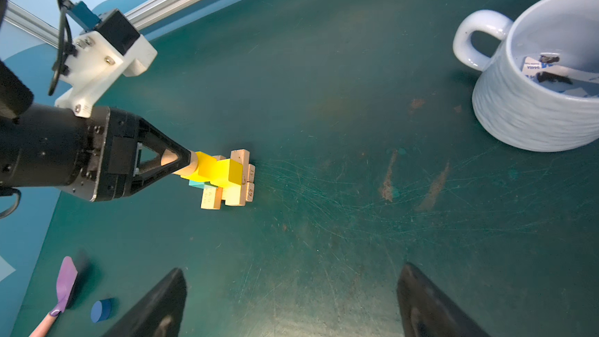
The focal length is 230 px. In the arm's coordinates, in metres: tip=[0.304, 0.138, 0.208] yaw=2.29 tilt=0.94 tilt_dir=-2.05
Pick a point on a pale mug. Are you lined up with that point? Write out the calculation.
Pale mug: at (541, 99)
Spot straight below the gripper: (362, 258)
Gap right in the image ≈ 0.153 m
Gap up in the image ≈ 0.103 m
Image right, in the arm's axes = (cos(yaw), sin(yaw)) = (cos(2.29), sin(2.29)) = (-0.659, 0.752)
Image up, in the arm's axes = (-sin(yaw), cos(yaw)) = (-0.752, -0.659)
Move = gap right × image right + gap up × image up = 0.153 × (-0.659, 0.752) + 0.103 × (-0.752, -0.659) = (-0.178, 0.047) m
New position = tip + move = (0.304, 0.138) + (-0.178, 0.047) = (0.126, 0.185) m
Length of the move = √((-0.178)² + 0.047²) = 0.184 m
Lined up (within 0.02 m)? 0.184 ≥ 0.02, so no
